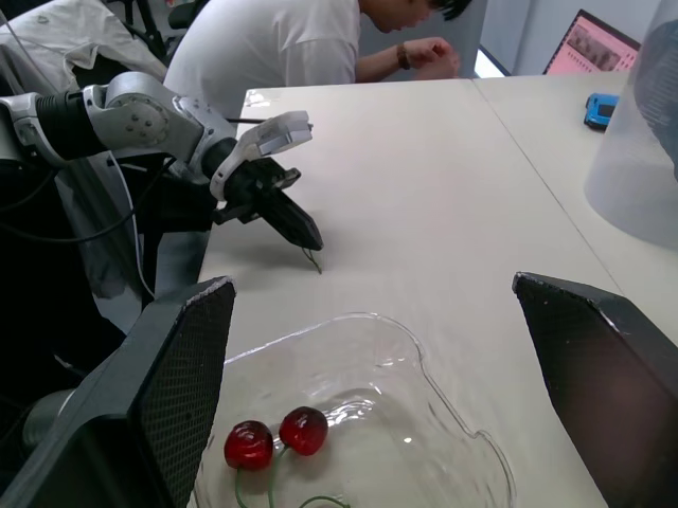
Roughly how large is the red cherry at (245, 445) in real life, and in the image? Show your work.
Real size ≈ 3.0 cm
Edges: (225, 445), (272, 445)
Size in pixels = 272 - 225 = 47 px
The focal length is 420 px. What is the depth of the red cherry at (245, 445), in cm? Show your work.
Depth = focal length * real size / size in pixels = 420 * 3.0 / 47 = 26.8 cm
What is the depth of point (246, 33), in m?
0.809
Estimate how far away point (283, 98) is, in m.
0.674
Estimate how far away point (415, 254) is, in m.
0.411
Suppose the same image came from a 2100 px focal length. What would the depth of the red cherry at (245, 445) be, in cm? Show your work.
Depth = focal length * real size / size in pixels = 2100 * 3.0 / 47 = 134.0 cm
